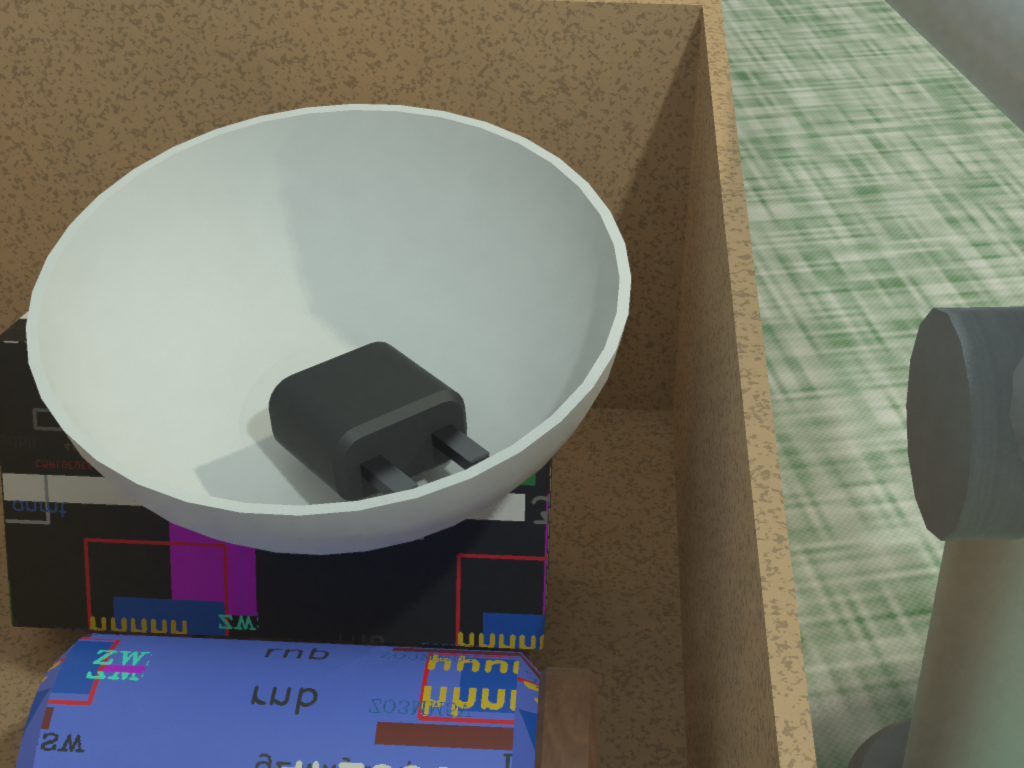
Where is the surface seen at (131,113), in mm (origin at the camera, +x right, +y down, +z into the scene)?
(-136, -97, 624)

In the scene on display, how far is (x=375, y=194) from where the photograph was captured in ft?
1.723

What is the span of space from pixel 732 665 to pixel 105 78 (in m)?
0.341

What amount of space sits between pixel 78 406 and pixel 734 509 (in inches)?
6.93

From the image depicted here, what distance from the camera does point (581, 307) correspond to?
1.592ft

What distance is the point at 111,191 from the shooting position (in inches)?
19.39

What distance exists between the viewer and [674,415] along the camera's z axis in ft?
2.188

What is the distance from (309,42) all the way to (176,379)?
16.0 centimetres

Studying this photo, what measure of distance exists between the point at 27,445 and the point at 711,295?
0.212 m

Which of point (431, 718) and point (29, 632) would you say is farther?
point (29, 632)

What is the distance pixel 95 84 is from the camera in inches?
24.36

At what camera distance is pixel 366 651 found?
44.6 centimetres

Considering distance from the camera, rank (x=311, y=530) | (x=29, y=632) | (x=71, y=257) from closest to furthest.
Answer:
(x=311, y=530) → (x=71, y=257) → (x=29, y=632)

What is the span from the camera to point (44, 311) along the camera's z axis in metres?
0.462

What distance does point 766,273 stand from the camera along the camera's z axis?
2.556ft

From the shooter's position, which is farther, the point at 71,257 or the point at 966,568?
the point at 71,257

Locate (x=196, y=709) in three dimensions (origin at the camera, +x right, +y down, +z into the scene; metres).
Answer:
(-0.076, 0.079, 0.421)
